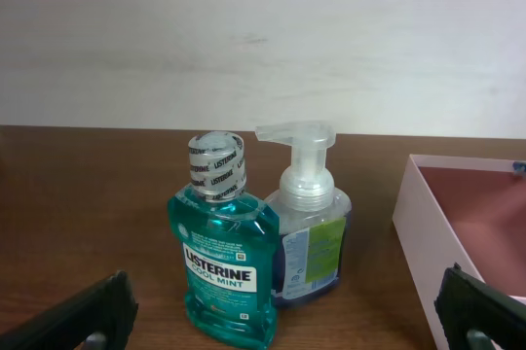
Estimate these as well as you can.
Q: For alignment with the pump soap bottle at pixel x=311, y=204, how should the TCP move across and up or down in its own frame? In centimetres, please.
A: Right 2 centimetres, down 5 centimetres.
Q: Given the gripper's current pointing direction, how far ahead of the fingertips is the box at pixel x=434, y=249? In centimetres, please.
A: 15 centimetres.
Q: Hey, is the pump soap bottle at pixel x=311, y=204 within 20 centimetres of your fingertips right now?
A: Yes.
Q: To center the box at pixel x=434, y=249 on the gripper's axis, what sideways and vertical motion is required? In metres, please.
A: Right 0.13 metres, down 0.11 metres.
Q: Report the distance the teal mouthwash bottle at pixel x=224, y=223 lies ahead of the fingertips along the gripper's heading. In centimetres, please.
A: 8 centimetres.
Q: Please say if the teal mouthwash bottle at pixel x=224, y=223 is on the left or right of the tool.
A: Left.
